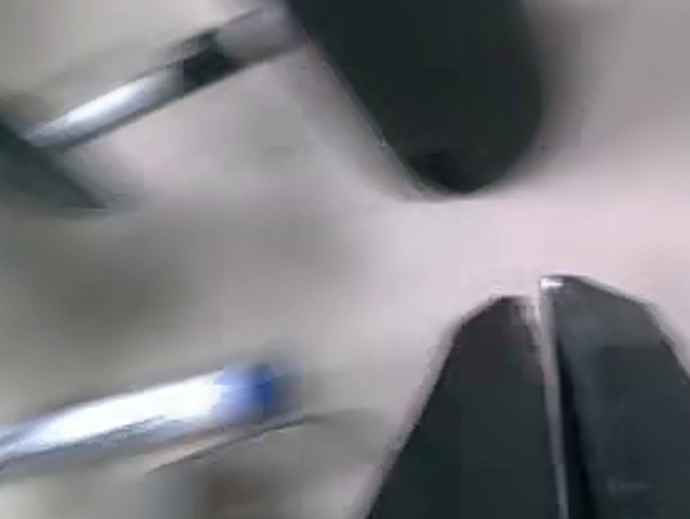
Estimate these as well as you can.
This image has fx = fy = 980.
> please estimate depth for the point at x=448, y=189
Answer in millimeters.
255 mm or so.
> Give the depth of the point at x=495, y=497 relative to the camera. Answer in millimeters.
Maybe 65 mm.
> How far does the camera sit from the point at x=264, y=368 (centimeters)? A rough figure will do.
The depth is 25 cm.
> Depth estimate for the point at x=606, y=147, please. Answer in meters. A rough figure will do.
Estimated at 0.24 m.
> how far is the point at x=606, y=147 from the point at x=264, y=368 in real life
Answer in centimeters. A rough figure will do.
roughly 10 cm
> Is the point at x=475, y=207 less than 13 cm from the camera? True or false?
false
